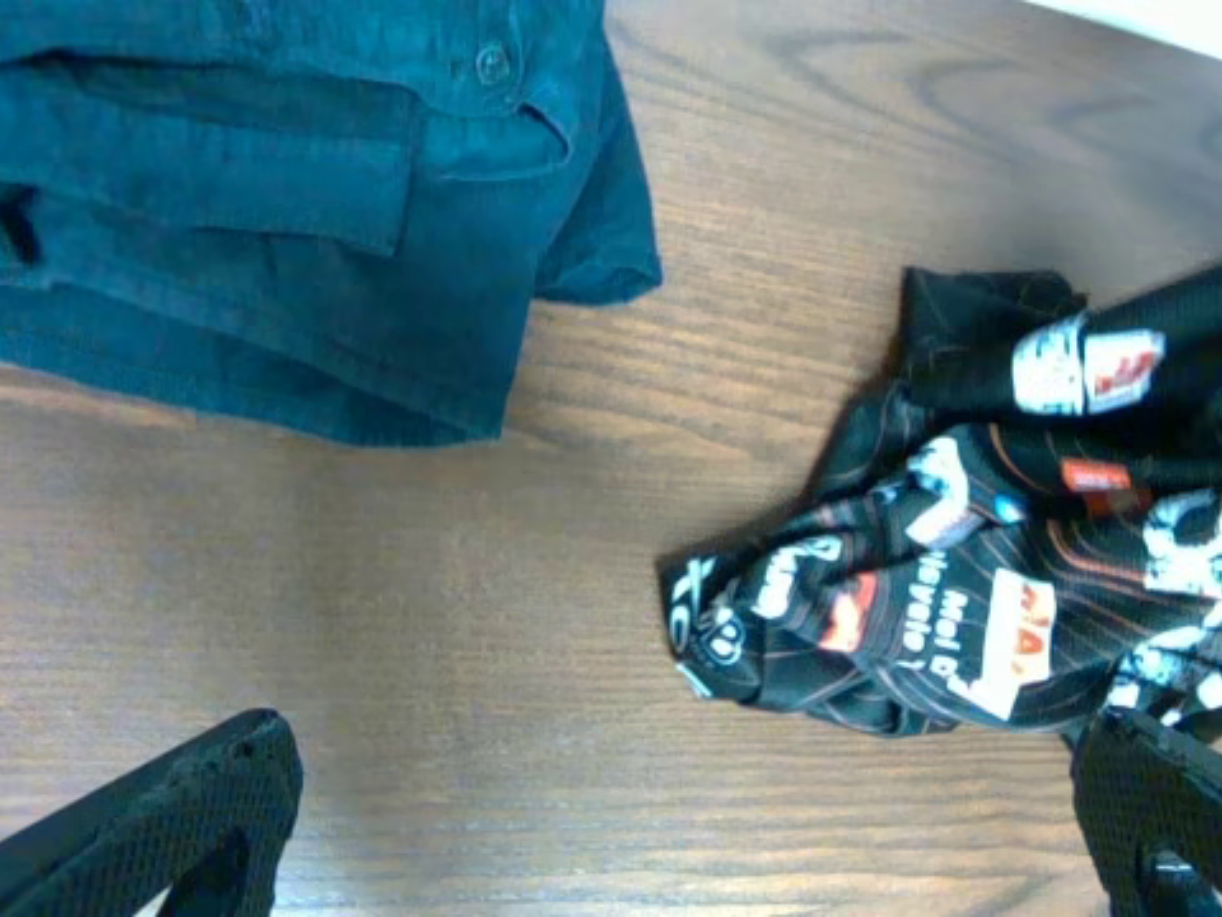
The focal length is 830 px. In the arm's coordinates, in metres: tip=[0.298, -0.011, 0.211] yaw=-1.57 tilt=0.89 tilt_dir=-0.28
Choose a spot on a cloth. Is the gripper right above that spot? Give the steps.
Cloth: at (235, 207)
Spot straight below the gripper: (473, 780)
Offset right in the image ≈ -0.105 m
Offset up in the image ≈ 0.179 m
Image right, in the arm's axes = (cos(yaw), sin(yaw)) = (cos(-1.57), sin(-1.57)) = (0.001, -1.000)
Image up, in the arm's axes = (-sin(yaw), cos(yaw)) = (1.000, 0.001)
Move = offset right × image right + offset up × image up = -0.105 × (0.001, -1.000) + 0.179 × (1.000, 0.001) = (0.179, 0.105) m
Goal = tip + move = (0.298, -0.011) + (0.179, 0.105) = (0.477, 0.094) m
Length of the move = √(0.179² + 0.105²) = 0.208 m
Lined up (within 0.02 m)? 0.208 ≥ 0.02, so no
